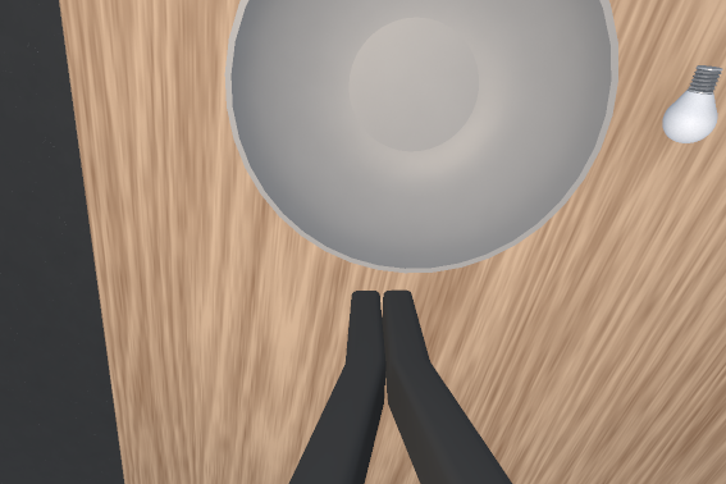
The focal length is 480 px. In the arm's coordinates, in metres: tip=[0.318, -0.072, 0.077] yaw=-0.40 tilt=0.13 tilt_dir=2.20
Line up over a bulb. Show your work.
Bulb: at (694, 108)
Going straight down, the gripper lands at: (394, 162)
Error right in the image ≈ 0.150 m
Error up in the image ≈ 0.040 m
Image right, in the arm's axes = (cos(yaw), sin(yaw)) = (cos(-0.40), sin(-0.40)) = (0.921, -0.389)
Image up, in the arm's axes = (-sin(yaw), cos(yaw)) = (0.389, 0.921)
Move = error right × image right + error up × image up = 0.150 × (0.921, -0.389) + 0.040 × (0.389, 0.921) = (0.154, -0.022) m
Target = tip + move = (0.318, -0.072) + (0.154, -0.022) = (0.472, -0.094) m
Distance to move = √(0.154² + (-0.022)²) = 0.156 m
Already lined up (within 0.02 m)? 0.156 ≥ 0.02, so no
